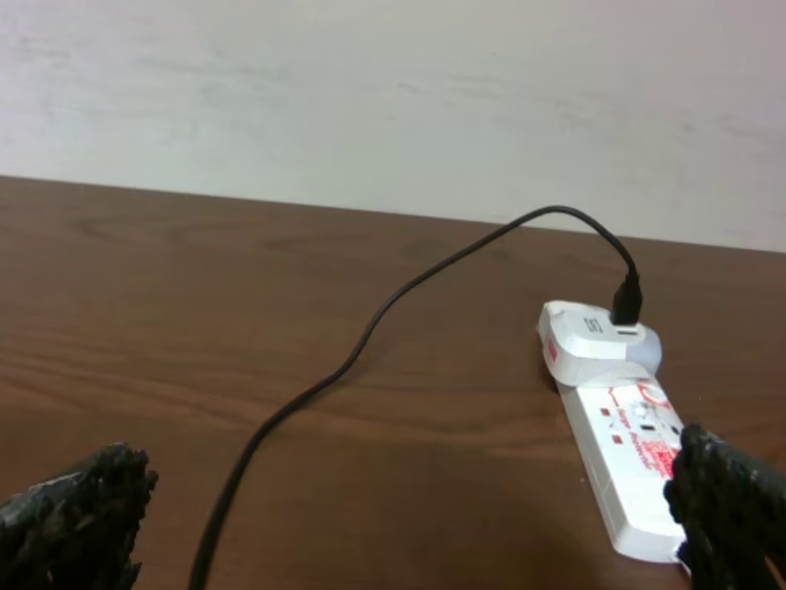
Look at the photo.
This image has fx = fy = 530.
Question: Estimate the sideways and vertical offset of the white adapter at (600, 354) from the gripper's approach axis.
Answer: Shift 0.126 m right and 0.100 m down.

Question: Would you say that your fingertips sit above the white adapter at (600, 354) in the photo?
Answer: No.

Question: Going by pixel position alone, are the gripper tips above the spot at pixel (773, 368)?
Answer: No.

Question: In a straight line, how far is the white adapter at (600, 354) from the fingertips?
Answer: 0.265 m from the fingertips.

